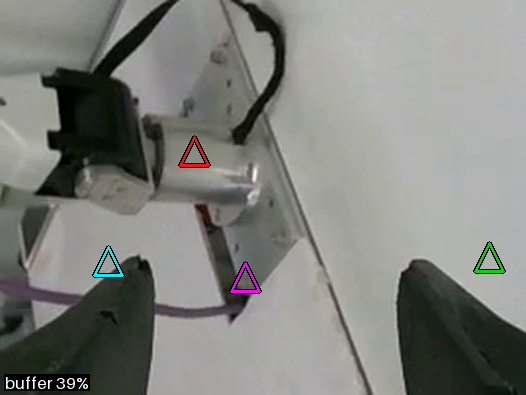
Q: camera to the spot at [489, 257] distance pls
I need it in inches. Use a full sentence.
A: In this image, the depth of the spot at [489, 257] is roughly 15.6 inches.
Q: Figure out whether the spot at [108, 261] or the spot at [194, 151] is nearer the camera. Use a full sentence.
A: Between the spot at [194, 151] and the spot at [108, 261], the one that comes first in depth is the spot at [194, 151].
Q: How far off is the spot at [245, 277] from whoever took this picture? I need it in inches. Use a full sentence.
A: Along the camera's viewing axis, the spot at [245, 277] is 23.6 inches out.
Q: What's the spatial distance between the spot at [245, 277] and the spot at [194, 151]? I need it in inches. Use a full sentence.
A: The 3D distance between the spot at [245, 277] and the spot at [194, 151] comes to 4.2 inches.
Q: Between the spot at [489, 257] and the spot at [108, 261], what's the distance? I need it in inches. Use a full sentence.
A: The vector from the spot at [489, 257] to the spot at [108, 261] has a length of 21.6 inches.
